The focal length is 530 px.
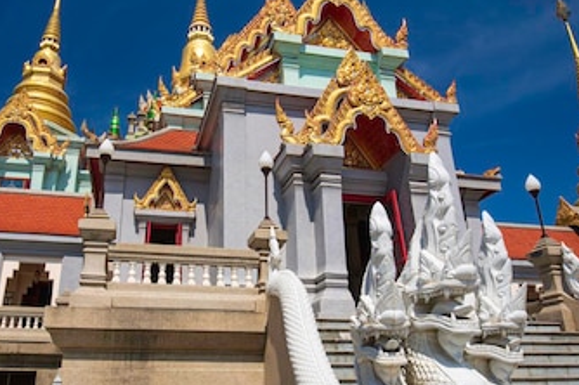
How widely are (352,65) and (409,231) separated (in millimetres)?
4362

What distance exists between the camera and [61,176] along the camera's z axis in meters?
26.6

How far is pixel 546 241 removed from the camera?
11605mm

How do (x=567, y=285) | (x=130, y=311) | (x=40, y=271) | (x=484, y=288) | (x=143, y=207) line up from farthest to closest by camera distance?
(x=40, y=271), (x=143, y=207), (x=567, y=285), (x=130, y=311), (x=484, y=288)

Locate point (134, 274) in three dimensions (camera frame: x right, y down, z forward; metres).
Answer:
(-2.25, 1.19, 7.40)

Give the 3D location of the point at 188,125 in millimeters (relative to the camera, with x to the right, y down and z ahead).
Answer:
(-4493, -2913, 22795)

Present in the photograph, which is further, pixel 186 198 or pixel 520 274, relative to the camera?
pixel 520 274

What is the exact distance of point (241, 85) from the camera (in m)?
14.5

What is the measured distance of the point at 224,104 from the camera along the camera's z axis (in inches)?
567

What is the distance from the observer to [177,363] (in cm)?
661

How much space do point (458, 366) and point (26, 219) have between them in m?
17.7

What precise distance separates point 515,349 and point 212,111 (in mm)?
12441

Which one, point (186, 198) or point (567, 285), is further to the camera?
point (186, 198)

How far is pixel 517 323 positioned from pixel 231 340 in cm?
418

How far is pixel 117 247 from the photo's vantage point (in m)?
7.40

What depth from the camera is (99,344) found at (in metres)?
6.34

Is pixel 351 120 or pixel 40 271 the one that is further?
pixel 40 271

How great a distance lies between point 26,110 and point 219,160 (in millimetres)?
17638

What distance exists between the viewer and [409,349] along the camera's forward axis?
3.27m

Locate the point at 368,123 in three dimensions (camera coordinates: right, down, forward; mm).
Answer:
(1945, -1759, 14099)

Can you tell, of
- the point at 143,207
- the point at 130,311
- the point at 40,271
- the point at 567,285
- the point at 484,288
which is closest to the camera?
the point at 484,288

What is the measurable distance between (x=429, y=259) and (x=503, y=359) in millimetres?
713

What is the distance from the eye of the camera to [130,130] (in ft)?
129
